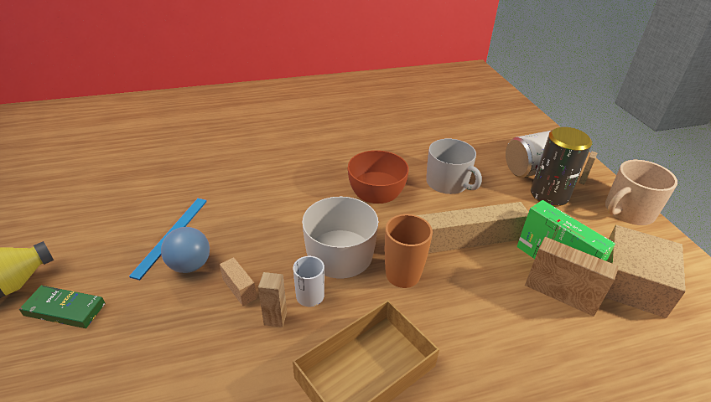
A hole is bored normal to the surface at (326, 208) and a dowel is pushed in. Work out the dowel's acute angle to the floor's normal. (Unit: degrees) 87
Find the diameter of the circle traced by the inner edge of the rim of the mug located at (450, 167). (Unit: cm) 8
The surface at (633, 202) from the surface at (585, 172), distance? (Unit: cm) 11
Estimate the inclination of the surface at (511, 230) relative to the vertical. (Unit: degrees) 0
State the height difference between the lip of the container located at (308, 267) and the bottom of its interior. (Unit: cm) 5
